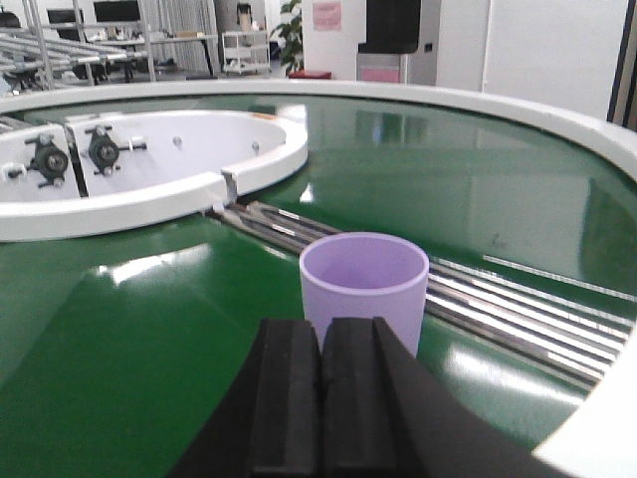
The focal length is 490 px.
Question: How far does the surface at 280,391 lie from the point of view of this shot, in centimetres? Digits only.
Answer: 8.9

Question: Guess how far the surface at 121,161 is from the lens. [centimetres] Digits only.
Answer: 106.9

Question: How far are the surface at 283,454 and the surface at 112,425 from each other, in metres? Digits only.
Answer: 0.287

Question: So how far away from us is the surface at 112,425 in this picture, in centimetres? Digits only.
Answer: 31.6

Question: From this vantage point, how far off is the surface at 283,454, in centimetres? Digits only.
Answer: 7.5

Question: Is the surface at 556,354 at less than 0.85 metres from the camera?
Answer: yes

